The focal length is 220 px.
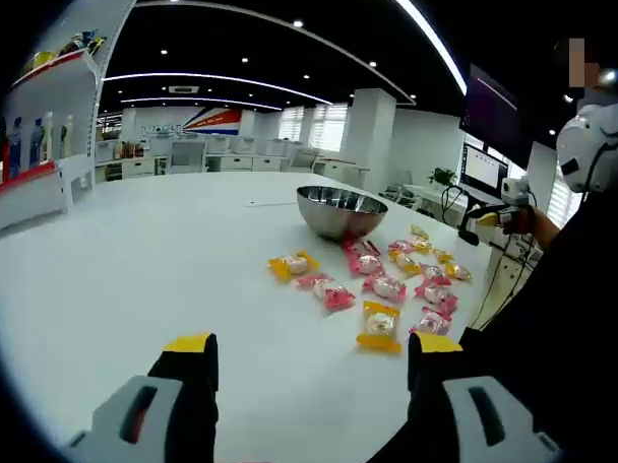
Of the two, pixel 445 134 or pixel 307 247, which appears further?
pixel 445 134

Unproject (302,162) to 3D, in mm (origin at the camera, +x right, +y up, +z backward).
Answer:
(-94, 955, -2883)

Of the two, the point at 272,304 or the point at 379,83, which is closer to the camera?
the point at 272,304

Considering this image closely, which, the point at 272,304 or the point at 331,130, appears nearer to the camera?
the point at 272,304

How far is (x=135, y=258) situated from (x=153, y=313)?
0.459 feet

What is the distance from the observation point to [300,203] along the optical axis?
1.368 ft

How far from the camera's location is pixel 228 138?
2.161m

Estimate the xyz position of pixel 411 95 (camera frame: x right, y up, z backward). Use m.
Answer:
(2.220, 2.995, -3.624)

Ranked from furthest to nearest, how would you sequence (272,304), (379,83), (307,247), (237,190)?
1. (379,83)
2. (237,190)
3. (307,247)
4. (272,304)

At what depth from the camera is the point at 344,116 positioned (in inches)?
200.34

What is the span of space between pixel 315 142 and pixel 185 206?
19.355ft

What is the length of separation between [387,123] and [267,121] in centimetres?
412.3

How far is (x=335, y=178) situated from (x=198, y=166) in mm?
2075

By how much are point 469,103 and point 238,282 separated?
1071 mm

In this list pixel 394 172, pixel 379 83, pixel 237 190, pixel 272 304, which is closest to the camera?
pixel 272 304

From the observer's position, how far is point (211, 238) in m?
0.381

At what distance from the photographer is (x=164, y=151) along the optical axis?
1.756 m

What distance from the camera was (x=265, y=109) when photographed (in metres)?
6.305

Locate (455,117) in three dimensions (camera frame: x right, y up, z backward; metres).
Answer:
(3.325, 2.630, -3.513)

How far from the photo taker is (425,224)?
28.47 inches

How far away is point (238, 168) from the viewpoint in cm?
237.5

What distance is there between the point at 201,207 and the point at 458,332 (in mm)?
621

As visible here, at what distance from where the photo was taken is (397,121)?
15.185 ft
